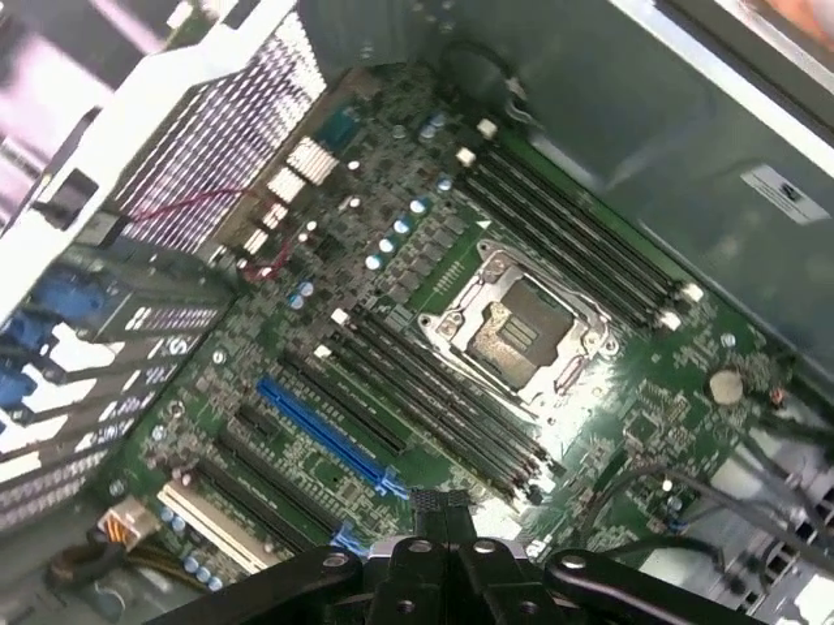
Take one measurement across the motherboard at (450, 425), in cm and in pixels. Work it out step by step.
Actual size ≈ 25.9 cm
Opposite edges: (224, 251), (578, 524)
Size in the image = √((578 − 224)² + (524 − 251)²) = 447 px
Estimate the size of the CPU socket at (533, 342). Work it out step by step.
Actual size ≈ 8.3 cm
Opposite edges: (464, 288), (577, 376)
Size in the image = √((577 − 464)² + (376 − 288)²) = 143 px
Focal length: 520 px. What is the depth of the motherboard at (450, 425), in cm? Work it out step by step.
Depth = focal length × actual size ÷ size in the image = 520 × 25.9 ÷ 447 = 30.1 cm
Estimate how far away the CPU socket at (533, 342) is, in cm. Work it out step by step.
Depth = focal length × actual size ÷ size in the image = 520 × 8.3 ÷ 143 = 30.2 cm
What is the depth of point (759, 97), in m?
0.153
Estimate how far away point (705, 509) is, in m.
0.301
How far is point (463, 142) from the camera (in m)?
0.301
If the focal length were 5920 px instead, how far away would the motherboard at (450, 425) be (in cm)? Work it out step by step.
Depth = focal length × actual size ÷ size in the image = 5920 × 25.9 ÷ 447 = 343.0 cm
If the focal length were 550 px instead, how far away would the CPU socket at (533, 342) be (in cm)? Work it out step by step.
Depth = focal length × actual size ÷ size in the image = 550 × 8.3 ÷ 143 = 31.9 cm
